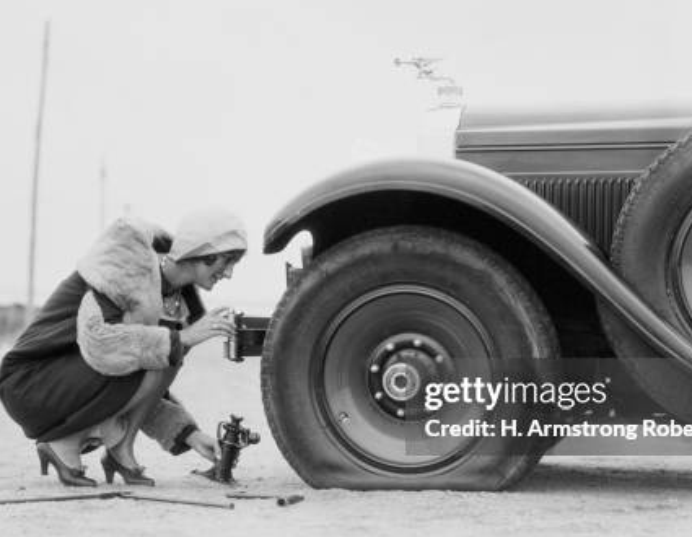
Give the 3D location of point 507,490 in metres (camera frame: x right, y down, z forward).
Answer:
(0.61, 0.84, 5.61)

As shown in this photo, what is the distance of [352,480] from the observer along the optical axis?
18.5 ft

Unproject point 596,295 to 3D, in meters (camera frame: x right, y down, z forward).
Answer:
(0.94, 0.10, 5.59)

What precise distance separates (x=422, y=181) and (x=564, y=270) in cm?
78

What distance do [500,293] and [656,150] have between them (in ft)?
4.12

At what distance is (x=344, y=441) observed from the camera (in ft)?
18.6

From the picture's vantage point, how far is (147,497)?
543 centimetres

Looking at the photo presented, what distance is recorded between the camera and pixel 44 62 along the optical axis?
1692 inches

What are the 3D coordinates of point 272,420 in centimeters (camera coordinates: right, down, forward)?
(-28, 59, 573)

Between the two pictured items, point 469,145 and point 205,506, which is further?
point 469,145

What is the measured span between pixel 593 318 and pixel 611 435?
1.56 ft

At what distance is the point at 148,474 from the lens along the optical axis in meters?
6.69

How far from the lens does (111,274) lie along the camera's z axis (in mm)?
5799

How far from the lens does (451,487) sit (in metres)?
5.57

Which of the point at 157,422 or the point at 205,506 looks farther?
the point at 157,422

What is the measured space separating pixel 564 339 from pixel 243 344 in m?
1.30

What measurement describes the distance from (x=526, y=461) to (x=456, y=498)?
377 mm

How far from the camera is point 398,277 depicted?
569 cm

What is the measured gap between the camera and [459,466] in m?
5.56

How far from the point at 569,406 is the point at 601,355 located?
318mm
